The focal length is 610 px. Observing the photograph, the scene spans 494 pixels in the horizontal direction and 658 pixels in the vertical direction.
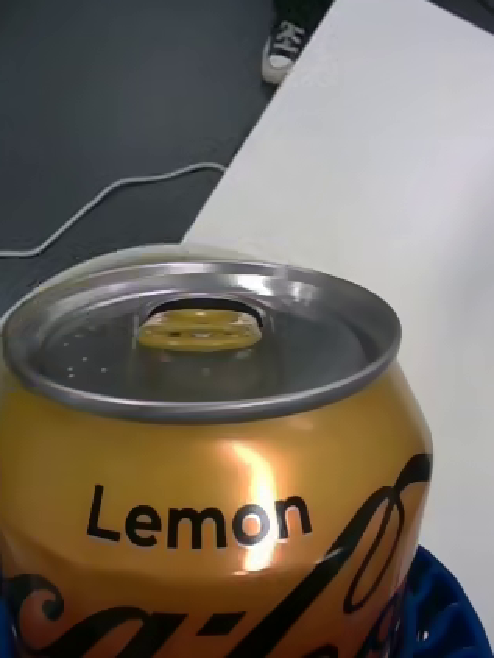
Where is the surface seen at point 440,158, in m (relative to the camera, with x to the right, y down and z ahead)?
(0.188, -0.166, 0.611)

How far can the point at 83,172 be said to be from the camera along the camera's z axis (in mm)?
1379

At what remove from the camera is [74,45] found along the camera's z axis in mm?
1462

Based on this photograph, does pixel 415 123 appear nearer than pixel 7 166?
Yes

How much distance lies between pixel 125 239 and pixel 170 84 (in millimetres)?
413

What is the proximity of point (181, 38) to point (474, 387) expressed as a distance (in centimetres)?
127.9

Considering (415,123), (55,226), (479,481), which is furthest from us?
(55,226)

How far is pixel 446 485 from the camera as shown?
52.2 centimetres

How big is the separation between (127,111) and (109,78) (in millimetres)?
98

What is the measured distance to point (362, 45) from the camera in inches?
25.07

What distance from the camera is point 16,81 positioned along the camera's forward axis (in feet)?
4.647

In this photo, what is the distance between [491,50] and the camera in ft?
2.149

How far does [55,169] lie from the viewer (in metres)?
1.371

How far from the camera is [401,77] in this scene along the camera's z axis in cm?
63.2

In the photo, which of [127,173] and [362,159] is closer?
[362,159]

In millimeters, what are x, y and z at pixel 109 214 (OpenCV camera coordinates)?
(-308, -257, 1363)

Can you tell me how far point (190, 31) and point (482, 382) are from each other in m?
1.289
